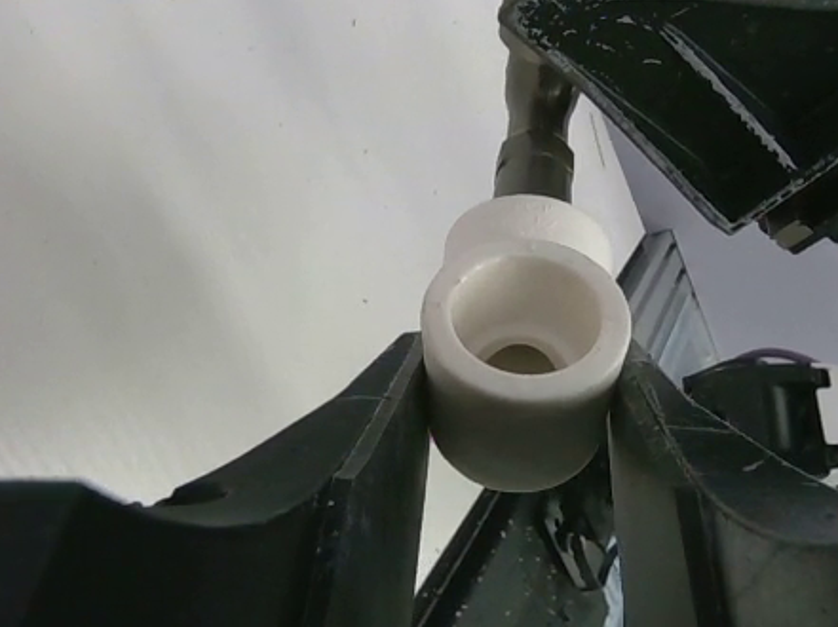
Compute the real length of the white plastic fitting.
59 mm

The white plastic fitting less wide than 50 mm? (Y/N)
Y

